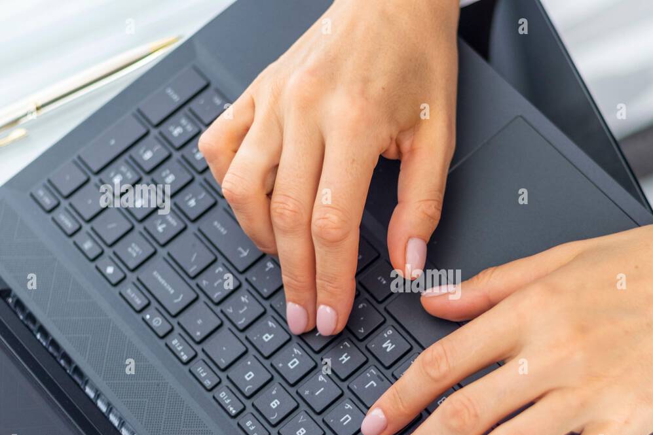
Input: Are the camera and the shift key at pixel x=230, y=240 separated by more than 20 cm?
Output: Yes
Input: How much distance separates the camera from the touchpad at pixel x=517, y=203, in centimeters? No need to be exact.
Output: Roughly 56 cm
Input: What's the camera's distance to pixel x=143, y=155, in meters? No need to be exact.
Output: Roughly 0.57 m
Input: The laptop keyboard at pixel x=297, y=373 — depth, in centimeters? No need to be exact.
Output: Roughly 54 cm
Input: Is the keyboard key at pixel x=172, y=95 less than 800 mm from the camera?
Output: Yes
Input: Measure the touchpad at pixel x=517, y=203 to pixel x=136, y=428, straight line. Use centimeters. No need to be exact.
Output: Roughly 21 cm
